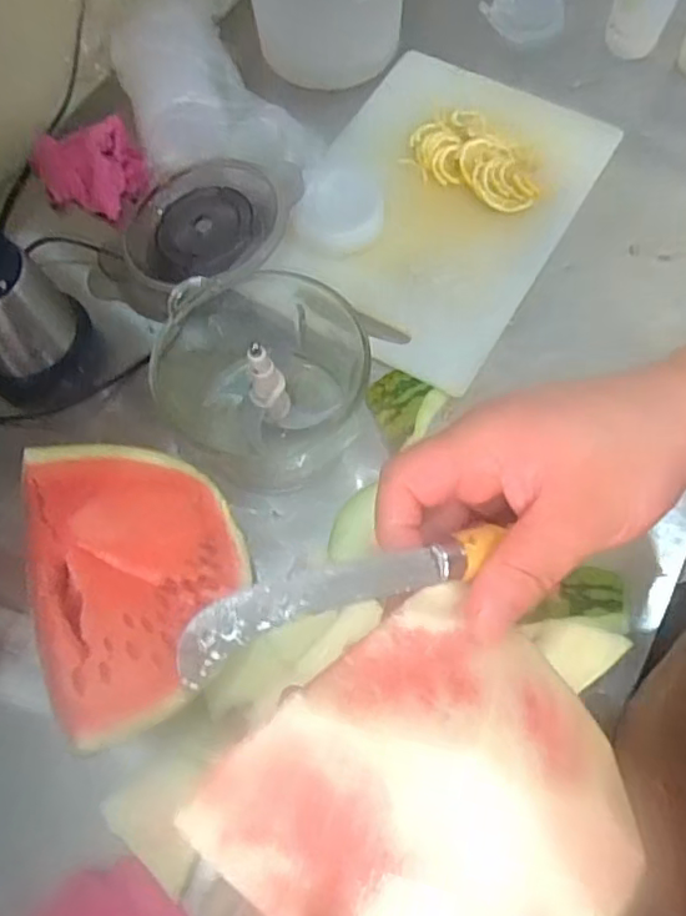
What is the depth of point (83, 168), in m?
0.75
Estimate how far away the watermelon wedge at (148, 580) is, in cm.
53.7
